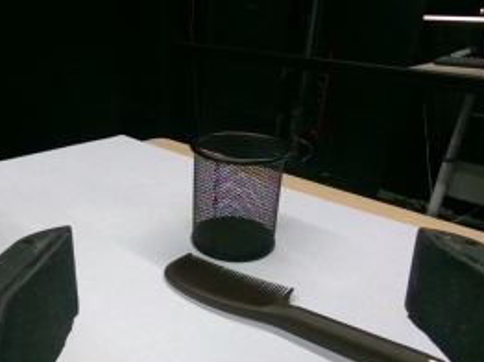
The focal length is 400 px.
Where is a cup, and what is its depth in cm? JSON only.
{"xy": [229, 202], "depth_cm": 34.0}
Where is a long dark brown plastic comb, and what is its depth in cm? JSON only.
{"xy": [218, 287], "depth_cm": 31.7}
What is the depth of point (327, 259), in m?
0.37
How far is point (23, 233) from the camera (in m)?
0.40
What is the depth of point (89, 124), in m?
1.08
